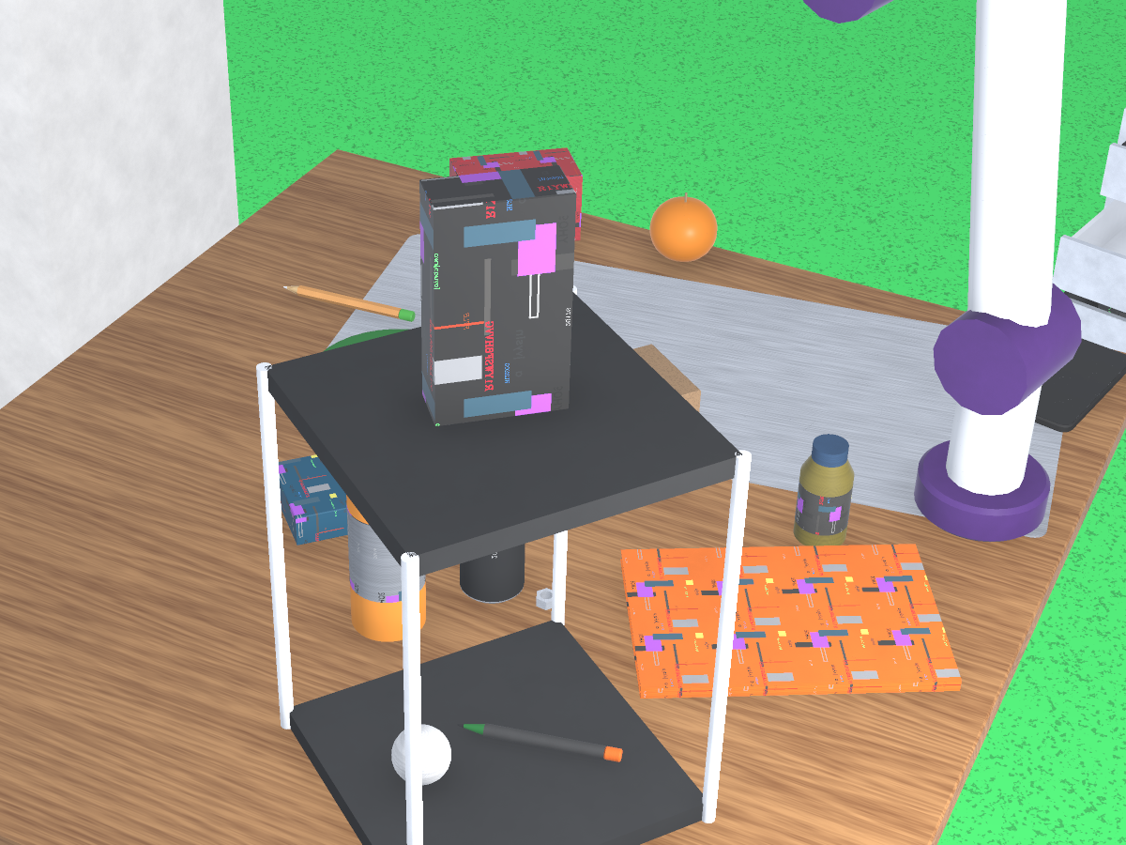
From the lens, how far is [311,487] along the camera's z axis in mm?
1719

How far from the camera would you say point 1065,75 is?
4.637 metres

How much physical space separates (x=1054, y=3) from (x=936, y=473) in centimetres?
43.3

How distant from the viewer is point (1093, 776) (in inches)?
108.77

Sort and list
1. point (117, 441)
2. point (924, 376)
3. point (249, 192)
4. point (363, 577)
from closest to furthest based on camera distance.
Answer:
1. point (363, 577)
2. point (117, 441)
3. point (924, 376)
4. point (249, 192)

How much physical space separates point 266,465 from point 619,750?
334mm

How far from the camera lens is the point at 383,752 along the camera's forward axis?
147.7 cm

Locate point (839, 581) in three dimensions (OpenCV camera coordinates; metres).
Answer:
(0.227, 0.131, 1.664)

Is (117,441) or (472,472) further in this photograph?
(117,441)

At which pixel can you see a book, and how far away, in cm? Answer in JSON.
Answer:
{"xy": [787, 622], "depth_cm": 162.0}

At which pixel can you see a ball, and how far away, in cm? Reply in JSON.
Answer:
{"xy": [431, 751], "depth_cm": 142.6}

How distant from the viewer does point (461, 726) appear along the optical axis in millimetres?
1494

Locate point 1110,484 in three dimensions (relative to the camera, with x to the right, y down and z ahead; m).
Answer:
(0.899, 0.102, 3.324)

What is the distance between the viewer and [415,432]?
1.283 m

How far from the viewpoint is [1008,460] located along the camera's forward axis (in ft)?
5.597

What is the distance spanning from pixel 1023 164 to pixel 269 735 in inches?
28.38

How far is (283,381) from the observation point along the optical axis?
1326mm

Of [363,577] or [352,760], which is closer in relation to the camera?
[352,760]

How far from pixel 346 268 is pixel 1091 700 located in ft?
4.545
